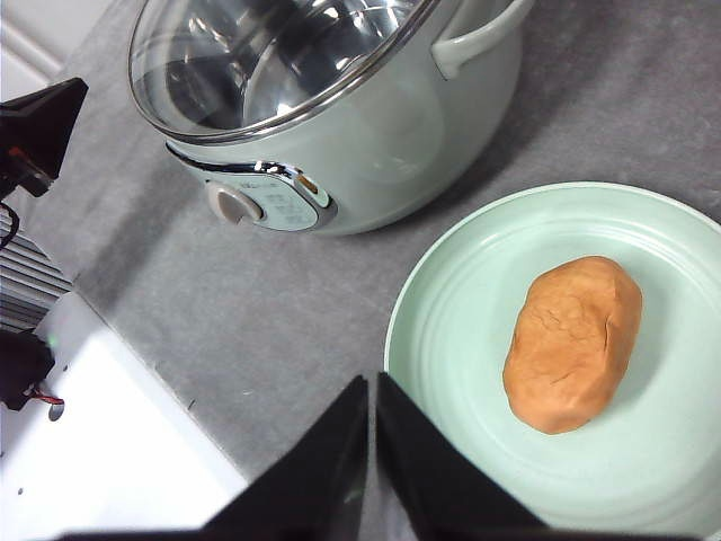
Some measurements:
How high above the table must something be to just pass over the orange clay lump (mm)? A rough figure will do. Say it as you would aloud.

Sixty millimetres.

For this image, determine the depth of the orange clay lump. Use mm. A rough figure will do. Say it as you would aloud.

Two hundred thirty-four millimetres.

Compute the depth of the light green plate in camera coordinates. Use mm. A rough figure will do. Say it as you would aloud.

Two hundred forty-eight millimetres.

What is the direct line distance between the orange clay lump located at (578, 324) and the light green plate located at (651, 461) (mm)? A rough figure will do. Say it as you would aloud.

Eighty-one millimetres.

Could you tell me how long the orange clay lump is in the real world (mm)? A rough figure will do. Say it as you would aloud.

Eighty-nine millimetres.

